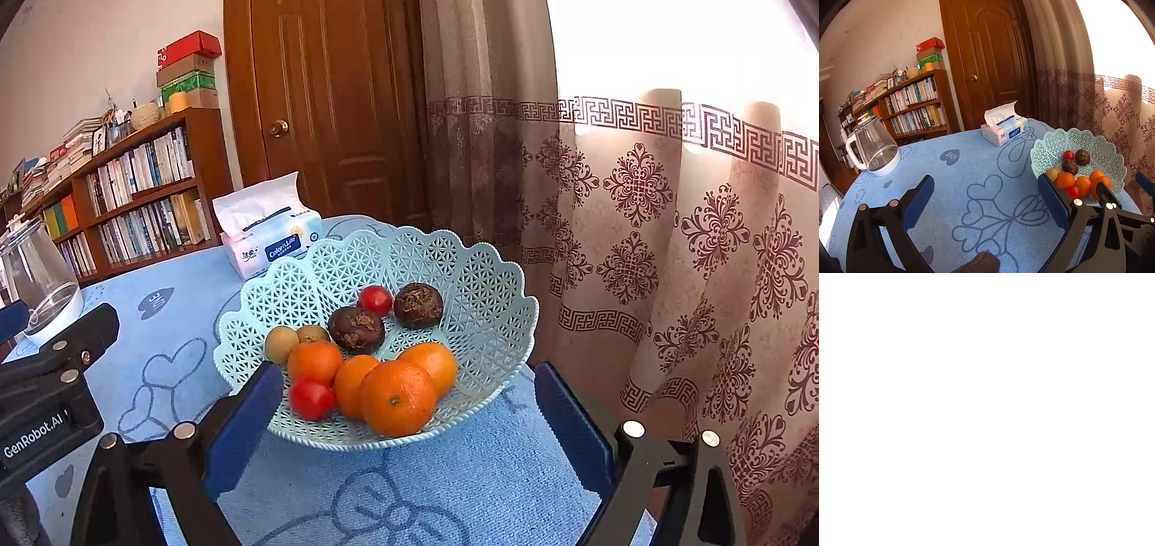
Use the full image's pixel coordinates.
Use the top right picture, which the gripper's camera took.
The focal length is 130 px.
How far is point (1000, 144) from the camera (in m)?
0.365
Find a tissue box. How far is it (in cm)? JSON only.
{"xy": [1003, 132], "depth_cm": 35.8}
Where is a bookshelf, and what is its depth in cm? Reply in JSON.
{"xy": [913, 107], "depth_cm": 107.2}
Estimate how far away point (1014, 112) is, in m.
0.418
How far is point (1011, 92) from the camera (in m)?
1.163
